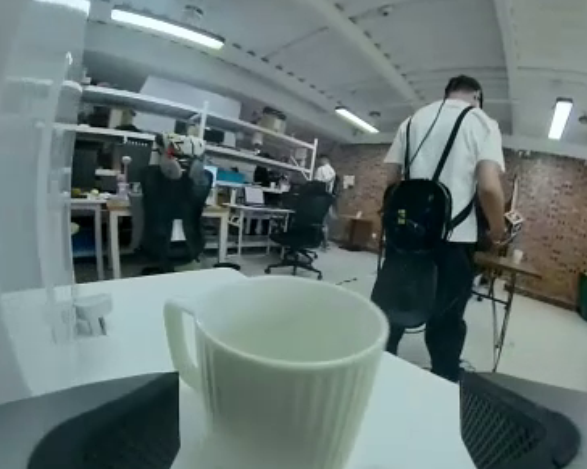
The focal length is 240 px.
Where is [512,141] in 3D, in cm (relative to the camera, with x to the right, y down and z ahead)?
(350.4, -165.8, 298.9)

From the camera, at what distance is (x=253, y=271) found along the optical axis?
2.950 meters

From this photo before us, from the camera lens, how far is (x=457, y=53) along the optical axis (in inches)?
81.18

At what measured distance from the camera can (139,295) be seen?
0.987 ft

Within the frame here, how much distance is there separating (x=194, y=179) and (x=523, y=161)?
181.14 inches

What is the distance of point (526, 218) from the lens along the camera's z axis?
289.2cm

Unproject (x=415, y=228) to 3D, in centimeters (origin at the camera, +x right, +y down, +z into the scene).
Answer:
(43.0, -2.9, 80.2)

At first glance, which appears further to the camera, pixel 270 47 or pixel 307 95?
pixel 307 95

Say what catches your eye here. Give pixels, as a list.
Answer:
- cup [278, 385]

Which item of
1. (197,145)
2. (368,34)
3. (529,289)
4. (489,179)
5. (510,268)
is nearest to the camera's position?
(489,179)

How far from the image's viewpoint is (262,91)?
3.800 metres

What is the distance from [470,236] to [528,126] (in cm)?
382.4

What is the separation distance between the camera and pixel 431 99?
10.626 ft

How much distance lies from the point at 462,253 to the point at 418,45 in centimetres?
269.5

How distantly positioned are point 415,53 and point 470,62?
649 millimetres

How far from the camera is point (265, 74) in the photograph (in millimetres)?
3441

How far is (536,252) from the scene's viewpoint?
2771mm

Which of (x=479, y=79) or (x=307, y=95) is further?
(x=307, y=95)
